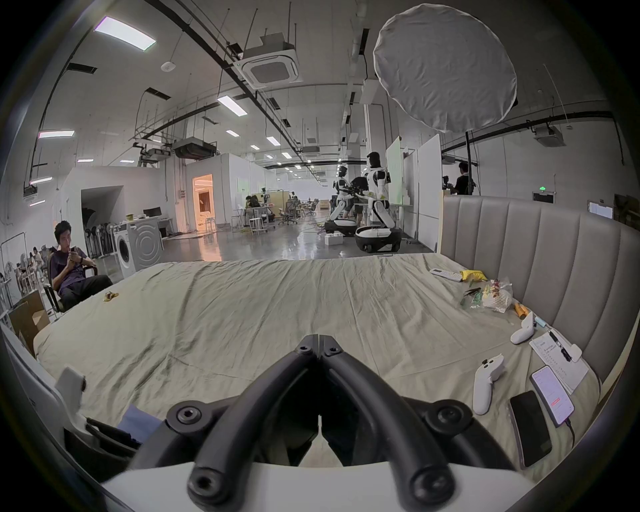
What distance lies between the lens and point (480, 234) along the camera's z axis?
0.621 m

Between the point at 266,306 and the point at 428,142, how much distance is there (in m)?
3.149

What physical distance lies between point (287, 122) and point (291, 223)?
433.8cm

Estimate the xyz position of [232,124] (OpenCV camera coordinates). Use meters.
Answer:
(-3.458, -5.208, 5.752)

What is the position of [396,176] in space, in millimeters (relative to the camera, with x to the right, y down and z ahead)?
(1597, -1679, 3555)

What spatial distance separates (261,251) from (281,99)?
19.439 ft

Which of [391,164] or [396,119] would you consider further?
[396,119]

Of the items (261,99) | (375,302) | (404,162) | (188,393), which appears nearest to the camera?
(188,393)

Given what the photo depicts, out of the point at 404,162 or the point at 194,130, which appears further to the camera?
the point at 194,130

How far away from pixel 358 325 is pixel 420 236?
10.513ft

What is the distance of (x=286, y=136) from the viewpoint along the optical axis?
6.835 meters

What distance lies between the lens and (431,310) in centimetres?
47.9

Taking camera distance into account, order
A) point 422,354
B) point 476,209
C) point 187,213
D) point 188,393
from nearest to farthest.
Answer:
point 188,393
point 422,354
point 476,209
point 187,213

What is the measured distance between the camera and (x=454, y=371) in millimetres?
267

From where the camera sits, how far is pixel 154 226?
78.74 inches

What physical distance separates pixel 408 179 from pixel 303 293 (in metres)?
3.819

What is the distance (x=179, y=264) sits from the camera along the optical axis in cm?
101.9

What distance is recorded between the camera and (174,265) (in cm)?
99.9

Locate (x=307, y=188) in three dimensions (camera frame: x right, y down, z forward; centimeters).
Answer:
(-51.2, -264.0, 709.8)

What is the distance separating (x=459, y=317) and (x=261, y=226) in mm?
5657

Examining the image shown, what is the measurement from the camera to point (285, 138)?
6579mm

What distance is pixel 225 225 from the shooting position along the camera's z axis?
6.543 meters

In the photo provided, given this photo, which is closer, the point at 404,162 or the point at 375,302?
the point at 375,302
